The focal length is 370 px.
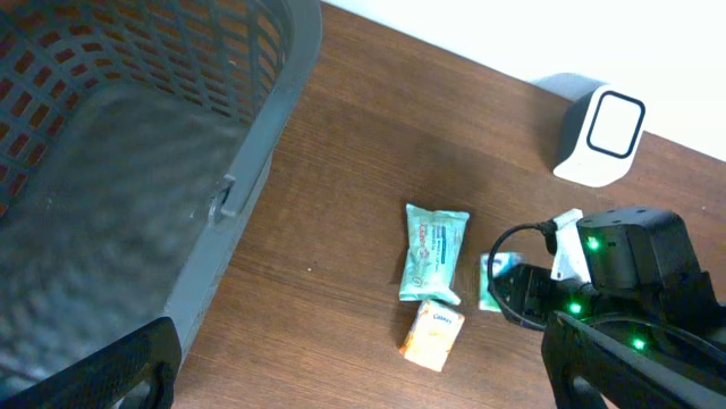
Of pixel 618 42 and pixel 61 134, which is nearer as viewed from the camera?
pixel 61 134

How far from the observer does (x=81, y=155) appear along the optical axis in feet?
1.46

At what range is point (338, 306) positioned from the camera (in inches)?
18.55

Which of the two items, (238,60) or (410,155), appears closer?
(238,60)

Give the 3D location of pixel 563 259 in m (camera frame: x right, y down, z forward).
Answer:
(0.204, 0.055, 0.374)

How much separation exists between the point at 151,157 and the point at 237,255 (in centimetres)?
16.4

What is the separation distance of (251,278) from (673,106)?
0.66 m

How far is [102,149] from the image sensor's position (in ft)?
1.48

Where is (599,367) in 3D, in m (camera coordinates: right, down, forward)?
(0.048, 0.033, 0.074)

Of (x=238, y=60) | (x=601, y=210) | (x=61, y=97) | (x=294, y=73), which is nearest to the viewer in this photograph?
(x=294, y=73)

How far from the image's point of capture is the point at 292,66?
22.5 cm

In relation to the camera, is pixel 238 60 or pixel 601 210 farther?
pixel 601 210

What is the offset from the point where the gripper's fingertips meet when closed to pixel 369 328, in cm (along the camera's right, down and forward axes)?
(0.8, 12.4, 37.7)

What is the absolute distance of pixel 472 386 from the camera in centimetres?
47.9

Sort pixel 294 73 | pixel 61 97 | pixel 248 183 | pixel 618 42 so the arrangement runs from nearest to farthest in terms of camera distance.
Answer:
pixel 248 183 < pixel 294 73 < pixel 61 97 < pixel 618 42

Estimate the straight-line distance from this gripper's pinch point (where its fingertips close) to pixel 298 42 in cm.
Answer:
19.5

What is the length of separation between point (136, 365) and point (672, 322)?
0.33 metres

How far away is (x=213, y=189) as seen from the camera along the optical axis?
0.47m

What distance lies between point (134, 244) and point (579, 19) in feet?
2.04

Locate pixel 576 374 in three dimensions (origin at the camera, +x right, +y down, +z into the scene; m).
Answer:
(0.047, 0.037, 0.081)

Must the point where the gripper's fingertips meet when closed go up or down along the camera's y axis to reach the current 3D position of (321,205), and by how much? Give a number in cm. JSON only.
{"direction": "up", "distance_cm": 3.5}

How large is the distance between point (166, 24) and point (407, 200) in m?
0.34

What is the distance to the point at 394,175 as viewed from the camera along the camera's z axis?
52.3 cm

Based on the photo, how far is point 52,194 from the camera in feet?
1.41

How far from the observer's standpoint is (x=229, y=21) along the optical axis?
327 mm

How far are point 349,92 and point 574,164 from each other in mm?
342

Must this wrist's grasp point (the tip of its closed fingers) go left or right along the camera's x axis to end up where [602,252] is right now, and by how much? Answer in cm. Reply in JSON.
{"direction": "right", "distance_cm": 19.1}
